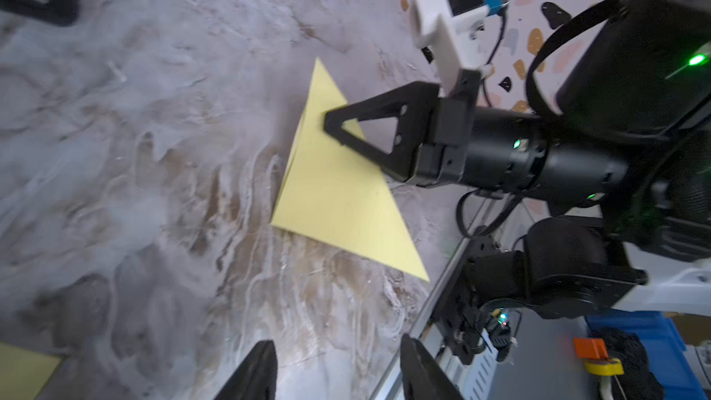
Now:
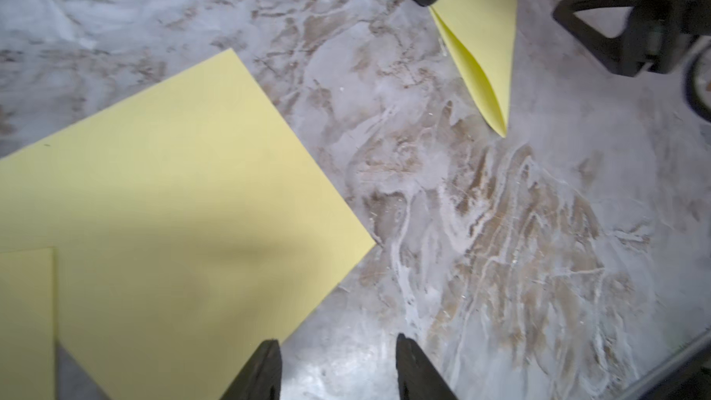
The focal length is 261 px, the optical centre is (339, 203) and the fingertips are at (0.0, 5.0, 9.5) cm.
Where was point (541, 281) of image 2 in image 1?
[318, 269]
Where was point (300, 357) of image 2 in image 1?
out of view
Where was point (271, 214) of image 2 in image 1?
out of view
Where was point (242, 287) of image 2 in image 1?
out of view
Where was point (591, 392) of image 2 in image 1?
[392, 334]
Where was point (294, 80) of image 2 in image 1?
out of view
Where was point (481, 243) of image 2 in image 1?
[236, 270]
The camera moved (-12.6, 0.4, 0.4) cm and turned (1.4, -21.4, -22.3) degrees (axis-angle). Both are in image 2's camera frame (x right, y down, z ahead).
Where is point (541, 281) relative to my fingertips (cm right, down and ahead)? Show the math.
Same point in image 1: (318, 269)
Lens distortion: small
Corrected for the turn = (318, 269) rotated by (-1.4, 21.4, 22.3) degrees = (389, 283)
Shift in x = 389 - 541 = -152 px
Pixels from centre = 389 - 339 = 50 px
Depth = (focal length × move right - pixels from centre × move ahead) / shift = (261 × (-12.6) - 50 × 0.4) / (-152) = (-3288.6 - 20) / (-152) = -3308.6 / (-152) = 21.8 cm
Right of the camera ≈ 16.9 cm
Down from the camera ≈ 6.1 cm
From the fingertips = (right, down, depth) - fingertips = (16.9, 6.1, 21.8) - (0.0, 5.0, 9.5) = (16.9, 1.1, 12.3) cm
Would the fingertips close on that exact spot? no
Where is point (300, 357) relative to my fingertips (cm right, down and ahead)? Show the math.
Same point in image 1: out of view, so can't triangulate
Estimated depth ≈ 14.4 cm
Right of the camera ≈ -2.1 cm
Down from the camera ≈ 8.0 cm
From the fingertips = (right, down, depth) - fingertips = (-2.1, 8.0, 14.4) - (0.0, 5.0, 9.5) = (-2.1, 3.0, 4.9) cm
Would the fingertips close on that exact spot? no
